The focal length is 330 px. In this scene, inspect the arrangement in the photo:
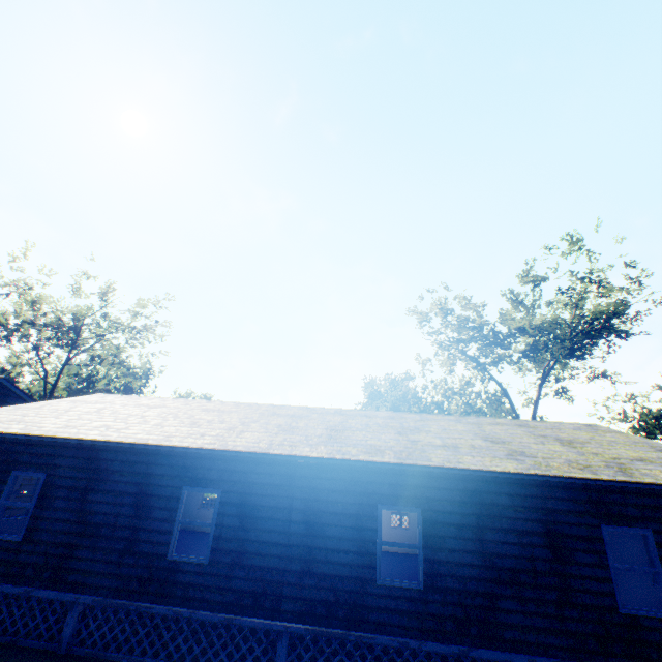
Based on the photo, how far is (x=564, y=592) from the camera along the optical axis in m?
7.09

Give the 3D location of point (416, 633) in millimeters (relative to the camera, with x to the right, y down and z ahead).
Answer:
(1812, 6423, 7027)

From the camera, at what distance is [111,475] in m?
8.90

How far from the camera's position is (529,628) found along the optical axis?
6902 millimetres

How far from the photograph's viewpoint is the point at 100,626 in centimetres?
877

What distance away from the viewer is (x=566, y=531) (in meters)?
7.52

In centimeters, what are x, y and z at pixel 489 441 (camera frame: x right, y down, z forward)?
(454, 315, 947)

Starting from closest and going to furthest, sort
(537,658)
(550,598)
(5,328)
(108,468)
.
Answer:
(537,658)
(550,598)
(108,468)
(5,328)

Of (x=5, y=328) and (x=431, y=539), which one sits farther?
(x=5, y=328)

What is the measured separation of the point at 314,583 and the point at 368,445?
3.26 m

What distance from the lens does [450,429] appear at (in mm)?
10789

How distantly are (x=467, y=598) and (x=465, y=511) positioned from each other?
1.68m

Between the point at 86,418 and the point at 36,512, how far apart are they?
2.55 meters

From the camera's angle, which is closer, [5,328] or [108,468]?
[108,468]

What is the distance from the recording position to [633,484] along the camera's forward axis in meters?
6.72

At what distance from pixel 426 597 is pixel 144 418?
9.18 m

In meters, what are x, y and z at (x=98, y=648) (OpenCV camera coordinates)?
(-5.24, 7.15, 7.47)

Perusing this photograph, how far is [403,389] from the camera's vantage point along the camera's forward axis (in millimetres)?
77250

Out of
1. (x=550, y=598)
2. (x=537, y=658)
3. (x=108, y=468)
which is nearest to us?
(x=537, y=658)

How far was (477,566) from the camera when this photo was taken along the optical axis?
24.3ft

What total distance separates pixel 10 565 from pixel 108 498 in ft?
8.54

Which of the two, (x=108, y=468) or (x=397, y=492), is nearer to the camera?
(x=397, y=492)

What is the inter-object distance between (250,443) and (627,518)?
349 inches
